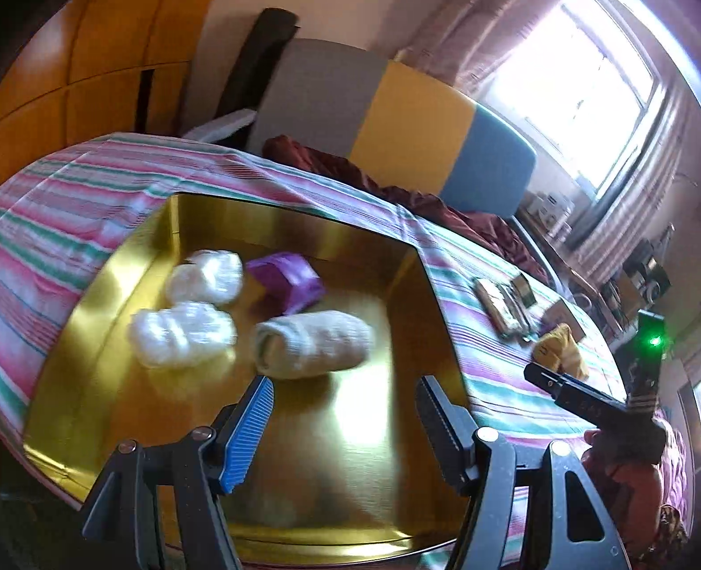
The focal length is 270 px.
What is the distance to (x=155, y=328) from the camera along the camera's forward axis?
133mm

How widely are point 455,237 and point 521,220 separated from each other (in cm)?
102.2

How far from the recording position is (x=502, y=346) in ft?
1.066

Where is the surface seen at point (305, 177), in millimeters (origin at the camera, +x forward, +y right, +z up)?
(451, -79, 190)

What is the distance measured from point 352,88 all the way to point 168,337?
3.238 feet

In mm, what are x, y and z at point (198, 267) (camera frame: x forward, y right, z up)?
(193, -120, 16)

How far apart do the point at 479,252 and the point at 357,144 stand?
2.029 feet

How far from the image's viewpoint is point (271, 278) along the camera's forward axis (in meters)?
0.223

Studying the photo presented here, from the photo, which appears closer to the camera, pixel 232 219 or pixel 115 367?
pixel 115 367

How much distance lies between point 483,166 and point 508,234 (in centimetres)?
37.2

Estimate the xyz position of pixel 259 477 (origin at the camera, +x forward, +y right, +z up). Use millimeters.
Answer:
(135, -58, -122)

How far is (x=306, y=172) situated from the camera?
1.547ft

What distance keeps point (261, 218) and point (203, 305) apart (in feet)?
0.426

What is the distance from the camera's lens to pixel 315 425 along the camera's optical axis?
6.93 inches

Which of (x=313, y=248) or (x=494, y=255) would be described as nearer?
(x=313, y=248)

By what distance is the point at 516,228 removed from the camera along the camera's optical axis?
1014 mm

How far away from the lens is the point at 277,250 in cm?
29.2

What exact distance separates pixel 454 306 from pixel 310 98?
2.877 feet

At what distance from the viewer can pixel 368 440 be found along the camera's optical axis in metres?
0.181

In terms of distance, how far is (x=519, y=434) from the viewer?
22.1 cm

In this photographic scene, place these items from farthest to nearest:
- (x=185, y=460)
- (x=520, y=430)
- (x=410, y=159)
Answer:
(x=410, y=159) > (x=520, y=430) > (x=185, y=460)

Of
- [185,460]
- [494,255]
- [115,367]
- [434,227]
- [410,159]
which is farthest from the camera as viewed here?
[410,159]
